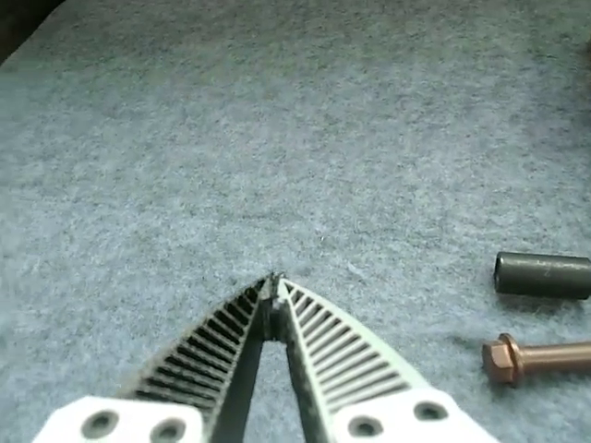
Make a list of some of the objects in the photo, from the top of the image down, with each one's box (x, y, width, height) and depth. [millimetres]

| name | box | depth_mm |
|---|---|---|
| black metal tube | [494, 252, 97, 48] | 173 |
| copper hex bolt | [482, 333, 109, 54] | 157 |

